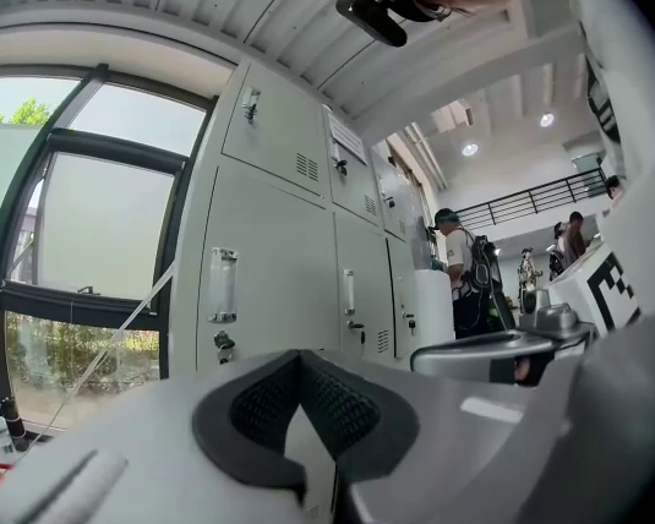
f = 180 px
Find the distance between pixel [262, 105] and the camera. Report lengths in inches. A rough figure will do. 14 inches
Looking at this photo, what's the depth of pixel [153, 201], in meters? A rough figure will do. 0.72 meters
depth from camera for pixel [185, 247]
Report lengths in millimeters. 207 millimeters
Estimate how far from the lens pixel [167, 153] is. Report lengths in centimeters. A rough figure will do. 73 centimeters
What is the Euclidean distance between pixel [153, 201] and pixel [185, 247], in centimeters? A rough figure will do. 95 centimeters
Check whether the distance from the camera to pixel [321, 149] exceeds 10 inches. yes
